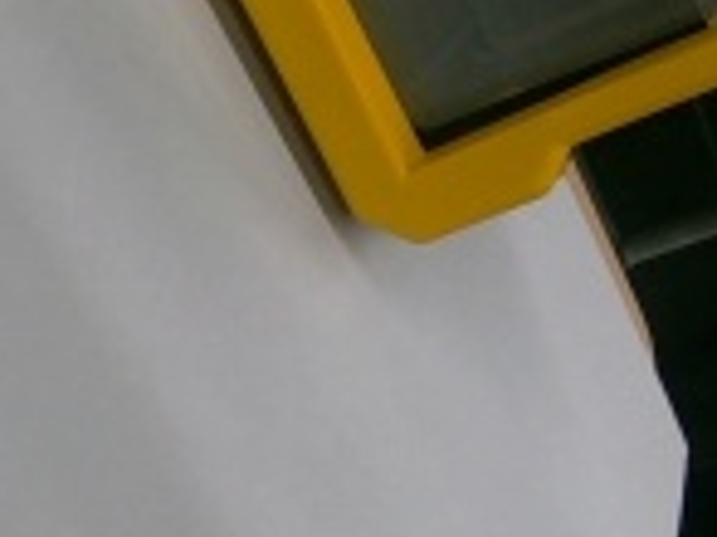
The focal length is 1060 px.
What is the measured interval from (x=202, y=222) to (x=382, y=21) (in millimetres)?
62

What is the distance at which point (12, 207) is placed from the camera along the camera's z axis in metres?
0.17

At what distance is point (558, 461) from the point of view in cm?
32.7

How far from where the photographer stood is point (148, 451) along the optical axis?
0.567 ft

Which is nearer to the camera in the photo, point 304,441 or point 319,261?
point 304,441

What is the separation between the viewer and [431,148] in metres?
0.24

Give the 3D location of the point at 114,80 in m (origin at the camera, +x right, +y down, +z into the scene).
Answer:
(-0.045, -0.034, 0.197)

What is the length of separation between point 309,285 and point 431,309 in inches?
2.27

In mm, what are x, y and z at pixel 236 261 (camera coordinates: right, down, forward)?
(-24, -1, 212)

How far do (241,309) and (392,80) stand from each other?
2.52 inches

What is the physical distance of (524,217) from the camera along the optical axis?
36.9cm

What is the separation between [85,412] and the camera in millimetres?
164

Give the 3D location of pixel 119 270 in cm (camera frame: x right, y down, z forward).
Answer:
(-4.1, 0.1, 18.1)

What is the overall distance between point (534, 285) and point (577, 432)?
5.1cm

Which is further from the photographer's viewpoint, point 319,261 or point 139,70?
point 319,261

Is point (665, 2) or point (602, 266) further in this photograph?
point (602, 266)

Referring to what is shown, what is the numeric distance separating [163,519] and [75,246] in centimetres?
4.7

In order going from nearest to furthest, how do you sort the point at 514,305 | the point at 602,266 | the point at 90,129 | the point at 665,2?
the point at 90,129 → the point at 665,2 → the point at 514,305 → the point at 602,266

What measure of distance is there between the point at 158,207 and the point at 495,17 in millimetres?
82

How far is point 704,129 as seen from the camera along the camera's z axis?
1.64 meters

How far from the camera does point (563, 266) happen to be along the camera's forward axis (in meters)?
0.39

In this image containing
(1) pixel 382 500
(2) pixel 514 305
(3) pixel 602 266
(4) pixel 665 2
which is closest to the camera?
(4) pixel 665 2

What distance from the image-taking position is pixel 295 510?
0.663ft
